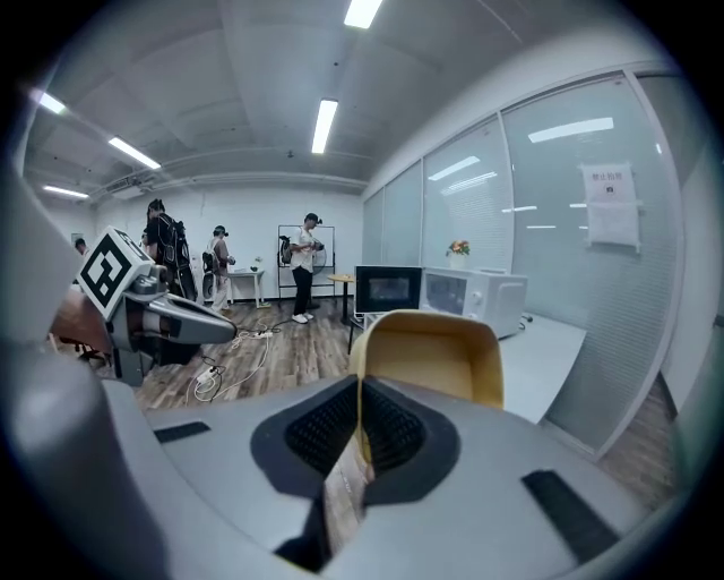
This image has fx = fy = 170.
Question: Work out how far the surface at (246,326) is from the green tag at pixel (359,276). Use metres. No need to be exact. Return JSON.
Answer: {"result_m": null}

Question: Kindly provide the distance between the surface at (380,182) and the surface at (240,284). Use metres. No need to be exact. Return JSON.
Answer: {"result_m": 3.6}

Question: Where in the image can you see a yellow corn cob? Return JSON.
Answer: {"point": null}

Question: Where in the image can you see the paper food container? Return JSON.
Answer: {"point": [436, 357]}

